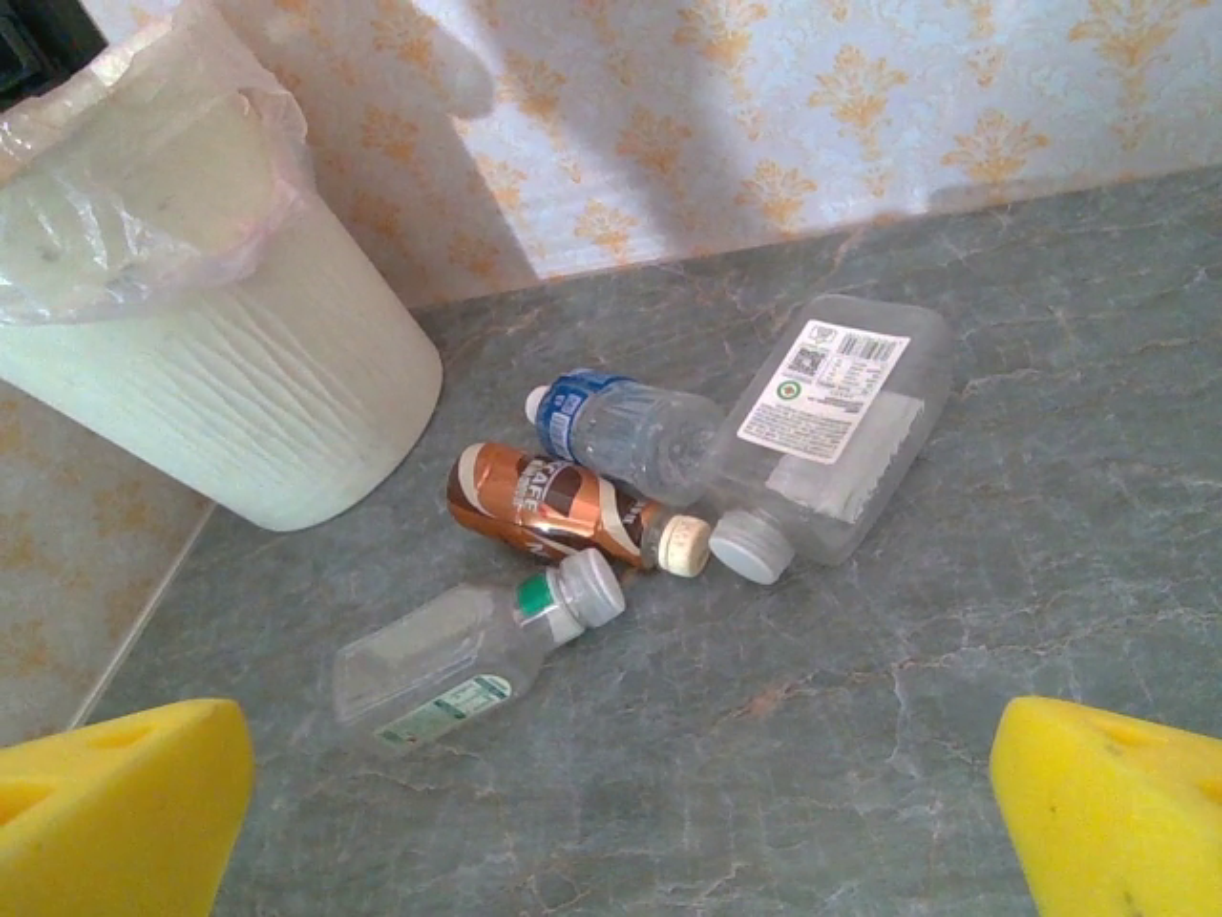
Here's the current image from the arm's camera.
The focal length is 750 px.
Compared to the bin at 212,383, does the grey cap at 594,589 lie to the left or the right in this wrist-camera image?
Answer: right
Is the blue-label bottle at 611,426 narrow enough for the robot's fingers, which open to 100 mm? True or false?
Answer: true
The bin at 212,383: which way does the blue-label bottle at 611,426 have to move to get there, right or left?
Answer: left
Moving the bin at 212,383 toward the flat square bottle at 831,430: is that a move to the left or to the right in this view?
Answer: right
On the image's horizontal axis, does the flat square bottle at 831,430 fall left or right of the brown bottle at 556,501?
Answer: right
